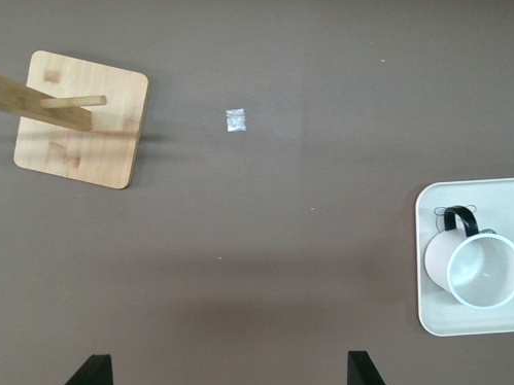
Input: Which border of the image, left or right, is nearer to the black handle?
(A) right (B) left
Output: (A) right
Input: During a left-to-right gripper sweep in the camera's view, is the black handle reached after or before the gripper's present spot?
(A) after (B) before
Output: (A) after
